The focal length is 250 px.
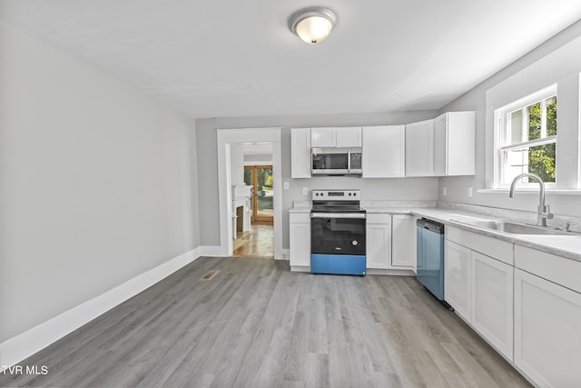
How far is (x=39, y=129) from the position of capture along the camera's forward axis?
187 cm

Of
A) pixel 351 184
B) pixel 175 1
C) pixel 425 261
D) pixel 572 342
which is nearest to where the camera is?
pixel 572 342

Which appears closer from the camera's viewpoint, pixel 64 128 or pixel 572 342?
pixel 572 342

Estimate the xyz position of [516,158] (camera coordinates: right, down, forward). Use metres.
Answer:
(2.26, -0.35, 2.46)

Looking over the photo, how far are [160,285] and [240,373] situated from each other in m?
1.91

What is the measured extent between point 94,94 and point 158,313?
7.17 ft

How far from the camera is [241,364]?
1.70 metres

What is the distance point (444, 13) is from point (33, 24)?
2787 millimetres

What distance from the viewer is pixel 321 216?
333 cm

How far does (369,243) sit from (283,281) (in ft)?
4.07

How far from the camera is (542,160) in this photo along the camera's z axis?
2170 mm

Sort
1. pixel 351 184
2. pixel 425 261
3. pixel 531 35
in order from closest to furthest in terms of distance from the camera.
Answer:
pixel 531 35, pixel 425 261, pixel 351 184

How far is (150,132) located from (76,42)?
125 cm

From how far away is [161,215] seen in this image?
10.7 ft

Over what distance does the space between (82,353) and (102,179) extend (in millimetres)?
1473

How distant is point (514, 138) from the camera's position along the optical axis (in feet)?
8.09

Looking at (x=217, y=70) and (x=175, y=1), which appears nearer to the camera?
(x=175, y=1)

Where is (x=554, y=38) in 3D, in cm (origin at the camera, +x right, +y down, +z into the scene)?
(203, -120, 190)

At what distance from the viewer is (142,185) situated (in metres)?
2.96

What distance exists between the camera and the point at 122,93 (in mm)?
2652

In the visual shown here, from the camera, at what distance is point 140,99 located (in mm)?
2914

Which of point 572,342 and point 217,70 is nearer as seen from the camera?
point 572,342

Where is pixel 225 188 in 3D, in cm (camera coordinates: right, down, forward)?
(-108, -9, 411)
